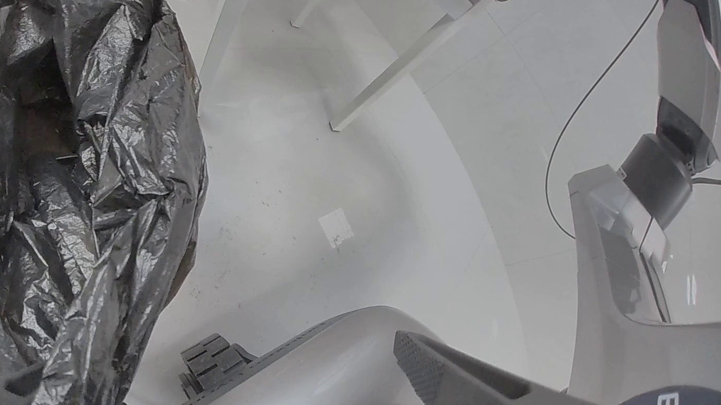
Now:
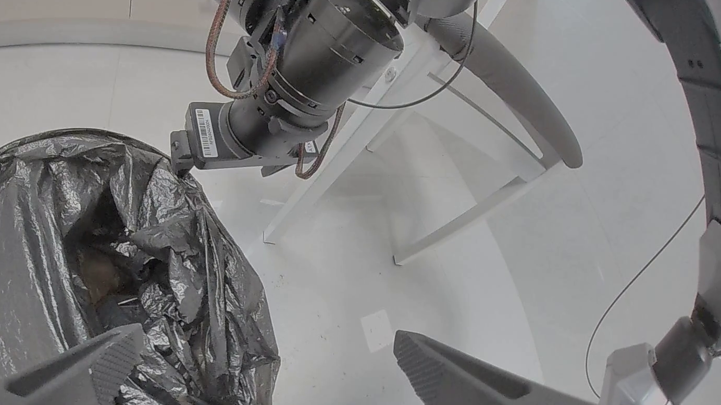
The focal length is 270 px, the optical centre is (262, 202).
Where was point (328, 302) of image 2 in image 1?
[266, 168]
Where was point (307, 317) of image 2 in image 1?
[245, 185]
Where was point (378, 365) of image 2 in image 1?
[328, 228]
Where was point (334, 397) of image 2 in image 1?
[288, 263]
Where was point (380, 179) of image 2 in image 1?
[308, 52]
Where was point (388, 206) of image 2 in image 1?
[319, 77]
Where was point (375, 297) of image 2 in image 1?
[315, 162]
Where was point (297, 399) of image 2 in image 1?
[250, 268]
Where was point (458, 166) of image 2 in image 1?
[392, 44]
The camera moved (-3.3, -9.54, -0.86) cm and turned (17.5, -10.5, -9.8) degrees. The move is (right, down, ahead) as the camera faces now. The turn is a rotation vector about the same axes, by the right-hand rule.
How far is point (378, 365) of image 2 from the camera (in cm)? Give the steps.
Same point in image 1: (328, 228)
Lens distortion: too large to triangulate
Estimated depth ≈ 46.5 cm
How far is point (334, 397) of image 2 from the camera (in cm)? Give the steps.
Same point in image 1: (288, 263)
Lens distortion: too large to triangulate
Estimated depth ≈ 40.6 cm
